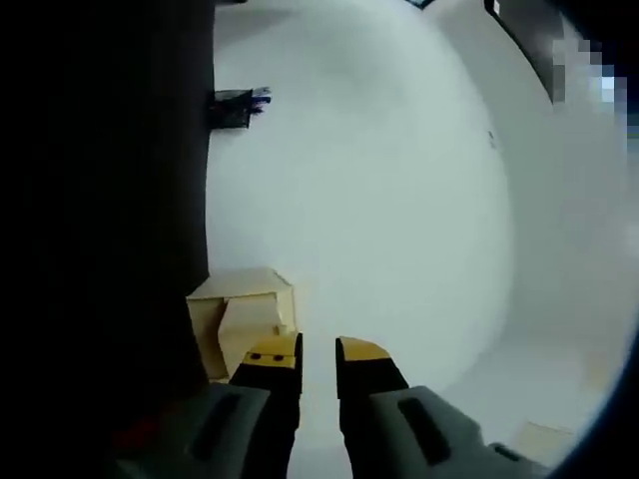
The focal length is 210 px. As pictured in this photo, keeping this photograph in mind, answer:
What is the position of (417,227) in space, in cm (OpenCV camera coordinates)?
(24.8, -3.4, 51.2)

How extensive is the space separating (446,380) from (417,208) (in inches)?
26.46

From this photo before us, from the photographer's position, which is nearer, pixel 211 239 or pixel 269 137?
pixel 211 239

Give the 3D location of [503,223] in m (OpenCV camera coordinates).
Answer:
(0.912, -0.085, 0.770)

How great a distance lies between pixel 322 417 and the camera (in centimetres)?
38.9

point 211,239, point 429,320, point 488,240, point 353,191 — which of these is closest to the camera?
point 211,239

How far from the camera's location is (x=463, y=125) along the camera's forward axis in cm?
68.2

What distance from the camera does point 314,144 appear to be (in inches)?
16.40

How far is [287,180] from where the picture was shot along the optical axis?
0.393 meters

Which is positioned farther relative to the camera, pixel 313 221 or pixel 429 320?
pixel 429 320

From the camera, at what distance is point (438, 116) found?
0.608m

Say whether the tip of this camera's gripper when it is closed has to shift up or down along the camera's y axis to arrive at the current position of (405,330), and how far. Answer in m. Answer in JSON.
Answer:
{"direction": "down", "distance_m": 0.187}

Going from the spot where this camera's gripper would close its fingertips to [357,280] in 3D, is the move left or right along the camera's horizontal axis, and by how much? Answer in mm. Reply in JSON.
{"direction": "right", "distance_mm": 77}

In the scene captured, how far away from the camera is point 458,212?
0.596m

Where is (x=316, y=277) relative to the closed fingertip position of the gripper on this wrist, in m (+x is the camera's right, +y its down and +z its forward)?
(-0.011, 0.023, 0.279)

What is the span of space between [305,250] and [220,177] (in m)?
0.215

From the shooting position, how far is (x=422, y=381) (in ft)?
1.703

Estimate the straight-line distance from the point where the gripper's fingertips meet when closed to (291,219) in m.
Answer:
0.288

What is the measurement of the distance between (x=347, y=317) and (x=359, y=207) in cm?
23.9

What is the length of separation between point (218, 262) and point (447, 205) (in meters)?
0.639

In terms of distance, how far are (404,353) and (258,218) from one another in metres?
0.503

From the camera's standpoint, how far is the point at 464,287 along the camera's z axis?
1.969ft

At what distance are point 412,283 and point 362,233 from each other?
19.8cm

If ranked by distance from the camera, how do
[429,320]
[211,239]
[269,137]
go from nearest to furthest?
[211,239]
[269,137]
[429,320]

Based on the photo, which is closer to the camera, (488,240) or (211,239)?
(211,239)

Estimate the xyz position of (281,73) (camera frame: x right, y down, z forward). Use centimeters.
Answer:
(-10.3, -41.2, 39.5)

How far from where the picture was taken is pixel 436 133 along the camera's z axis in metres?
0.587
